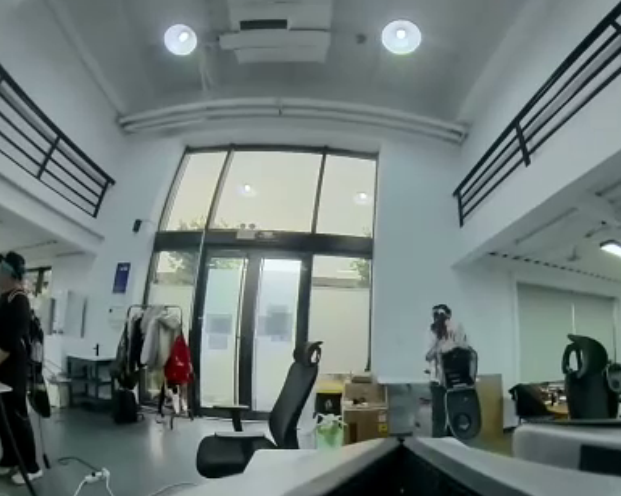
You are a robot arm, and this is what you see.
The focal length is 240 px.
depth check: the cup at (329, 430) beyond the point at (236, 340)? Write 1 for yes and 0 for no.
0
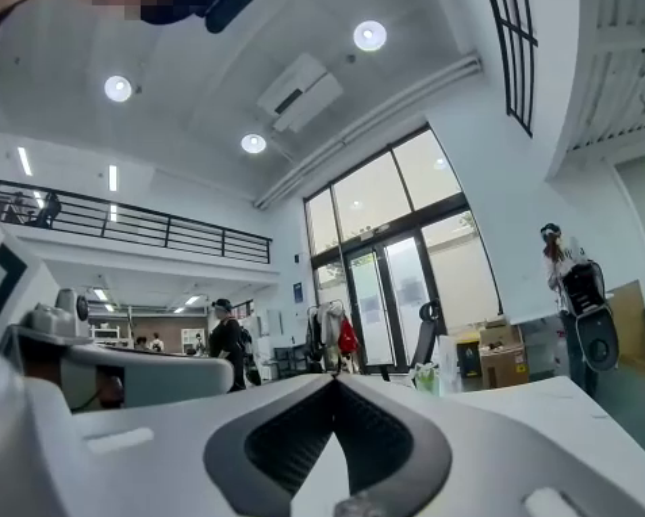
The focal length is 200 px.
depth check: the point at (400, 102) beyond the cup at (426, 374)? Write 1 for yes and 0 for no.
1
